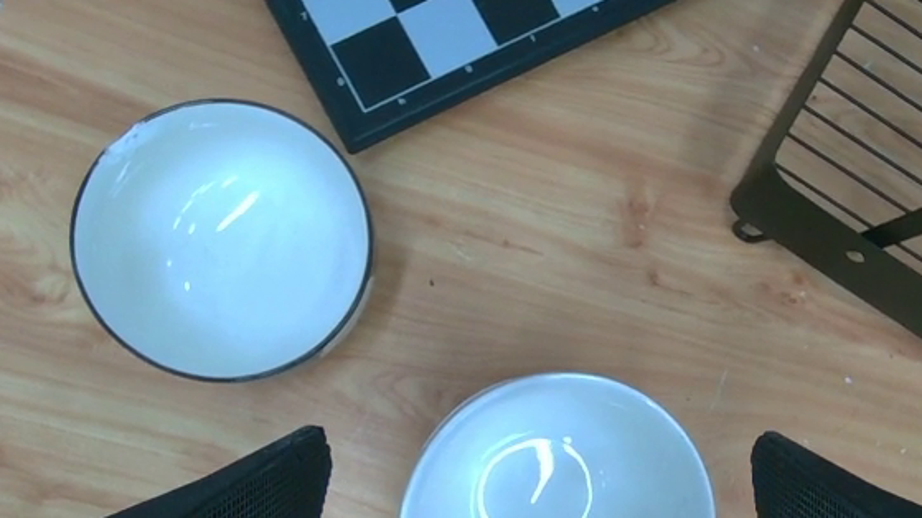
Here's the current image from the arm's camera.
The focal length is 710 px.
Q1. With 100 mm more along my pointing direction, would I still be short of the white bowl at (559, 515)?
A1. No

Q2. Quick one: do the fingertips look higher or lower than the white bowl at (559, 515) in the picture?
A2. Higher

